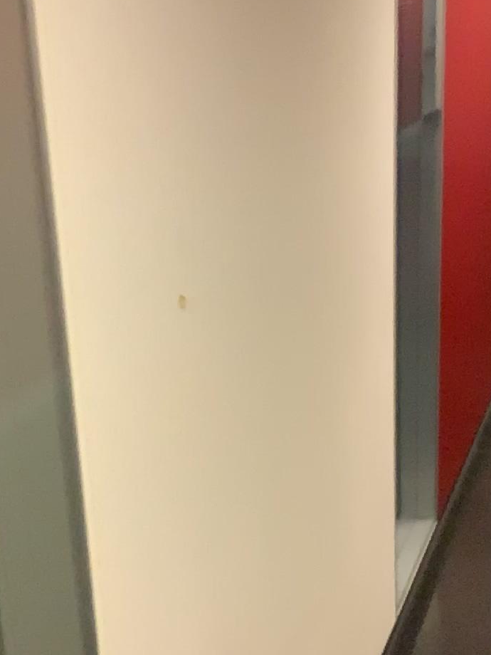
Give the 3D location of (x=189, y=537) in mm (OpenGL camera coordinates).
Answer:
(-63, -234, -1270)

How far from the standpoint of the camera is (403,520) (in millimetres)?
2427

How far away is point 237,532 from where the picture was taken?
1432 millimetres

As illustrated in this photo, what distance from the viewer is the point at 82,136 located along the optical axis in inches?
38.3

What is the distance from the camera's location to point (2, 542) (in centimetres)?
105

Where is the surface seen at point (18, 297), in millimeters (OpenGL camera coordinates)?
(-191, 26, -954)

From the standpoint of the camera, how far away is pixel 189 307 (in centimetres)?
124

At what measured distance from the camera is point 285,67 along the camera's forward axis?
4.93 feet

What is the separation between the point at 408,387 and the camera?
7.86ft

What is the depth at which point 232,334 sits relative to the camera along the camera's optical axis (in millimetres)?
1383

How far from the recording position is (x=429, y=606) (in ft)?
8.46

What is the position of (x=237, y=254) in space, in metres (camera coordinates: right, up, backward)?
(-0.01, 0.09, -1.39)
